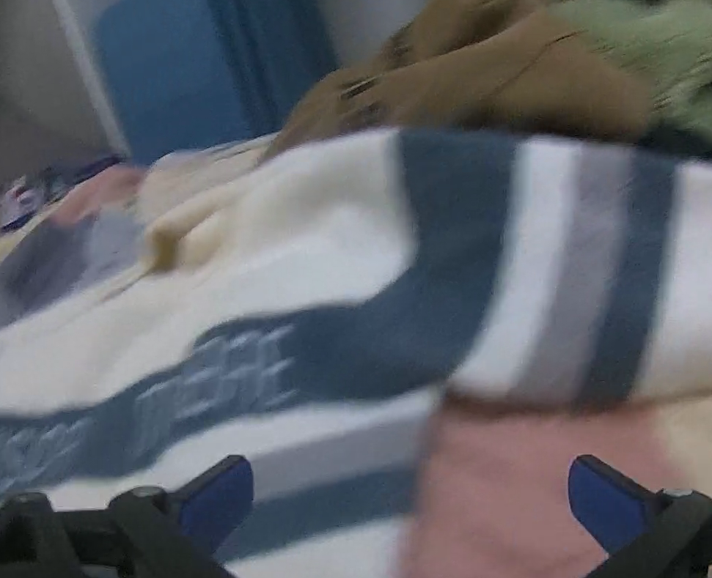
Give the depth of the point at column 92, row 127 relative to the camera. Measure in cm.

152.0 cm.

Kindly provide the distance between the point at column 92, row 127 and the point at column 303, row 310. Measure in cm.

150.3 cm.

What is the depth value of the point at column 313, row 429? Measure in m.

0.289 m.

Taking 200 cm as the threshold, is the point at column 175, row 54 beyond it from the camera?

No.

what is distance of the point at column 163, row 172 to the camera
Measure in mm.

869 mm.

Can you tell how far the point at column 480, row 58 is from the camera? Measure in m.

0.414 m.

